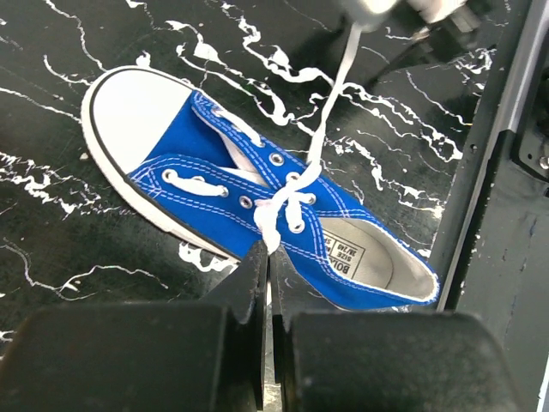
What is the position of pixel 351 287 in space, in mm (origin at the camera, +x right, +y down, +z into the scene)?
(48, 50, 214)

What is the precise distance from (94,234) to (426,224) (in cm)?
27.5

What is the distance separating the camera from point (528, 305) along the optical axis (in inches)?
12.86

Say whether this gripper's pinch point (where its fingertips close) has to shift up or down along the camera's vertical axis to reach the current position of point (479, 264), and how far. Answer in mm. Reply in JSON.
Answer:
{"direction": "down", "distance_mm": 34}

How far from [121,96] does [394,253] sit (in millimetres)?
212

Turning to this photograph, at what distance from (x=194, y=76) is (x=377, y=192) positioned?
0.180 meters

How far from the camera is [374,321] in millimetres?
34

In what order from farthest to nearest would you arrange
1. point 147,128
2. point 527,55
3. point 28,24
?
point 527,55
point 28,24
point 147,128

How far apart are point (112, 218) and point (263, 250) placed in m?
0.149

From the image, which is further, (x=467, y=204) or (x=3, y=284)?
(x=467, y=204)

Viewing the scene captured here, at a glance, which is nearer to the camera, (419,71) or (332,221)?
(332,221)

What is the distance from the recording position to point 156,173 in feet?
0.676

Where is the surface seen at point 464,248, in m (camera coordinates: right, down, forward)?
(0.184, 0.038, 0.323)

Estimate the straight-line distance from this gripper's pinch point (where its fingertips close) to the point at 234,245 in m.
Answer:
0.080

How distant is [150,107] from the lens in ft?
0.677

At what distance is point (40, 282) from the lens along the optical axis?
21.5 cm

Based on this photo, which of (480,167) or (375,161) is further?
(480,167)

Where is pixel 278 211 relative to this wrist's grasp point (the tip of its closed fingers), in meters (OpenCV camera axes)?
(0.003, -0.018, 0.049)

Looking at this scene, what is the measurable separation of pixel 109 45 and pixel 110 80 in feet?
0.200

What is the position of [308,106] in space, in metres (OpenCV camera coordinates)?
(0.028, -0.087, 0.285)

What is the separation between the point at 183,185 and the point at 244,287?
0.131 m

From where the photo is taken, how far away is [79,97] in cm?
23.3

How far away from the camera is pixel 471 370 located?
1.21 inches

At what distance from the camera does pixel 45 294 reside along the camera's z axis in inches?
8.46

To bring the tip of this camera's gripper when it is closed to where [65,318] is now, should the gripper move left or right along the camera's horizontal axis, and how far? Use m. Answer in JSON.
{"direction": "left", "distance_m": 0.019}

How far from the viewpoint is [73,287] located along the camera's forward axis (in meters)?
0.220

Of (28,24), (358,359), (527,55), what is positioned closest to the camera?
(358,359)
